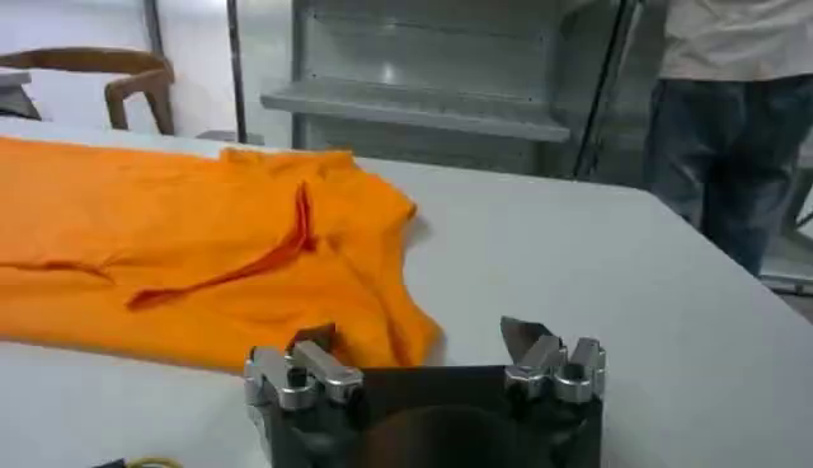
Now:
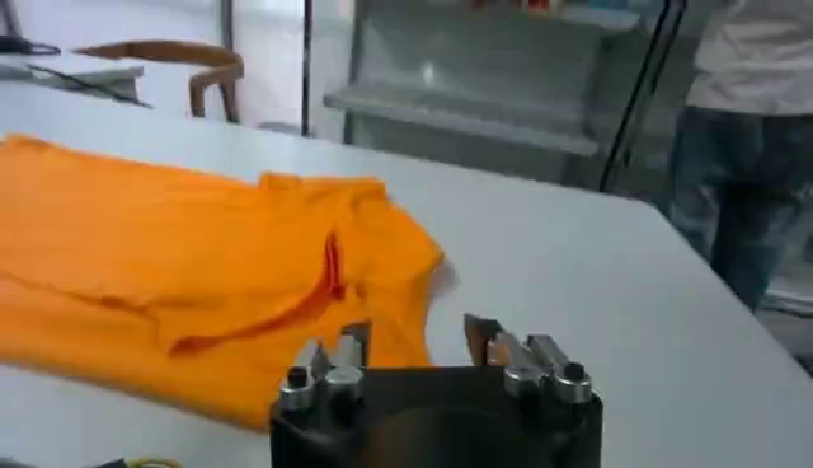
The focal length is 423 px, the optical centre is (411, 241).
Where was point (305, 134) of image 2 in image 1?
[242, 141]
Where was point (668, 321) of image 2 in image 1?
[724, 361]
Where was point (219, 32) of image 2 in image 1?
[145, 36]
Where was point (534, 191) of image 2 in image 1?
[506, 185]
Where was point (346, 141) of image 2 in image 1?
[294, 145]
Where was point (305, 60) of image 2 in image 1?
[234, 56]
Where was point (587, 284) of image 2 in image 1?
[597, 312]
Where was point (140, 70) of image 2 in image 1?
[26, 76]
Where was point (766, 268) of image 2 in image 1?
[757, 249]
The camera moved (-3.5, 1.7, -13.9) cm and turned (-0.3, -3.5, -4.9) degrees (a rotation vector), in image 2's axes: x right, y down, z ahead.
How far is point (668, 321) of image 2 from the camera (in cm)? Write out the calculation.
In image 1: (724, 361)
Lens distortion: small
With the camera's turn undone = (724, 361) rotated by (0.3, 3.5, 4.9) degrees = (753, 393)
Shift in x = 753 - 668 = 85 px
Pixels from centre = 753 - 411 = 342 px
Depth = (focal length * move right - pixels from centre * move ahead) / shift = (423 * (-3.5) - 342 * (-13.9)) / 85 = (-1480.5 - (-4753.8)) / 85 = 3273.3 / 85 = 38.5 cm
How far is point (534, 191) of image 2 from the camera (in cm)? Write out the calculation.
In image 1: (506, 185)
Lens distortion: small
With the camera's turn undone = (506, 185) rotated by (0.3, 3.5, 4.9) degrees = (538, 191)
Shift in x = 538 - 534 = 4 px, too small to triangulate
Depth ≈ 65.2 cm
